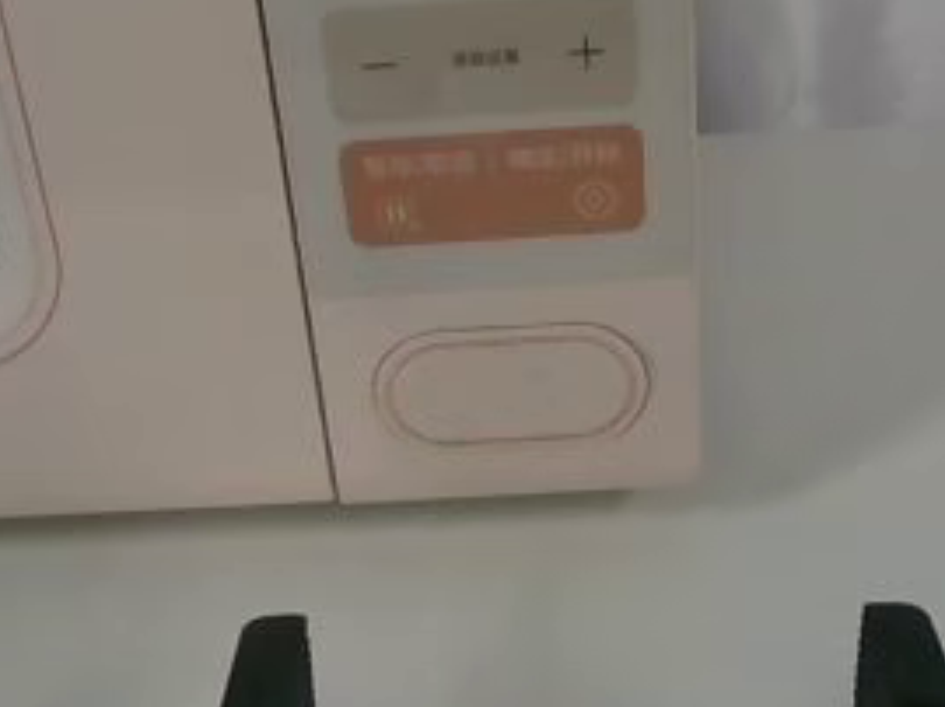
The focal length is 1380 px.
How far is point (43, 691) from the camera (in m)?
0.28
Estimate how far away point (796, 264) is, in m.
0.42
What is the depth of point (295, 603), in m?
0.30
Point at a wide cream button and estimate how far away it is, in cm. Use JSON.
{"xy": [512, 390], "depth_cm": 29.3}
